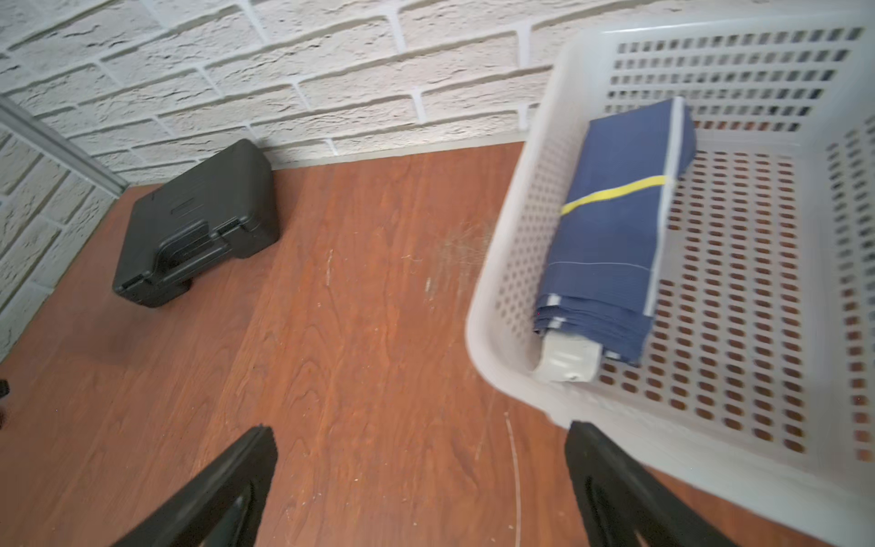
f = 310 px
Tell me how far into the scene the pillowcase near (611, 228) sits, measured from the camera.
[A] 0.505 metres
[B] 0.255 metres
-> [B] 0.255 metres
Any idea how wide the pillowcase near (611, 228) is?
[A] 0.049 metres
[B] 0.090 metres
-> [B] 0.090 metres
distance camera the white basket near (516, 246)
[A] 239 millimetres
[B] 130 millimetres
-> [A] 239 millimetres
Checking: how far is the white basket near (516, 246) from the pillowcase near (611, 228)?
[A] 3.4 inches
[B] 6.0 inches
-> [A] 3.4 inches
